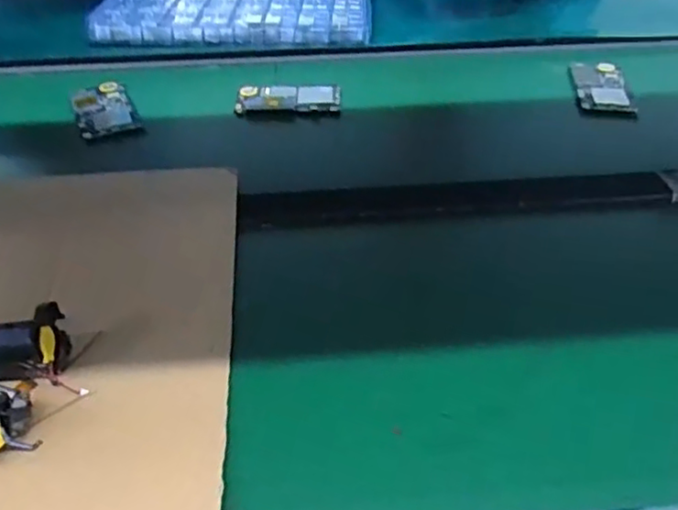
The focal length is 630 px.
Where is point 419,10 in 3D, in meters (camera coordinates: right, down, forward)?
(0.140, -0.425, 1.098)

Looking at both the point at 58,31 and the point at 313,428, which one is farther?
the point at 58,31

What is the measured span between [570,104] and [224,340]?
0.513m

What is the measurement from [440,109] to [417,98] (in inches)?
1.40

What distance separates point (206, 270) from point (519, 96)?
45.8cm

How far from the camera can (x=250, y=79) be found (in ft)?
2.618

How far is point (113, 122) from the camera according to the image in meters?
0.710

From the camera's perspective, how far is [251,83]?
0.789 meters

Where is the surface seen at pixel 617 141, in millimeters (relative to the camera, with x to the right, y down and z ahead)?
(306, -124, 694)

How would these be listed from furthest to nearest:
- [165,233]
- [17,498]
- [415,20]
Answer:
[415,20] > [165,233] > [17,498]

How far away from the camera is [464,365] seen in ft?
1.530

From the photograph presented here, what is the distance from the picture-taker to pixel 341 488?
0.408 m

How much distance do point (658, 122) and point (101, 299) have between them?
0.624m

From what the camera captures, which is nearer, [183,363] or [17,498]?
[17,498]

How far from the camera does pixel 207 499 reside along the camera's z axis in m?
0.382

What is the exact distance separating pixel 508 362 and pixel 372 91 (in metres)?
0.444

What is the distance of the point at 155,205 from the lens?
58.4 centimetres

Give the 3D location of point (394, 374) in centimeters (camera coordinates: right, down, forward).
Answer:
(4.1, 8.8, 46.3)

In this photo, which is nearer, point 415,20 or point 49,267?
point 49,267

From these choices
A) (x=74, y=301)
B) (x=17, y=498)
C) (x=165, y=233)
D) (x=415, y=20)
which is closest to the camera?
(x=17, y=498)

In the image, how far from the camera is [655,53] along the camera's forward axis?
847 millimetres

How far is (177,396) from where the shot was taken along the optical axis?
1.442 feet

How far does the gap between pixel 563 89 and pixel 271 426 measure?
568 millimetres
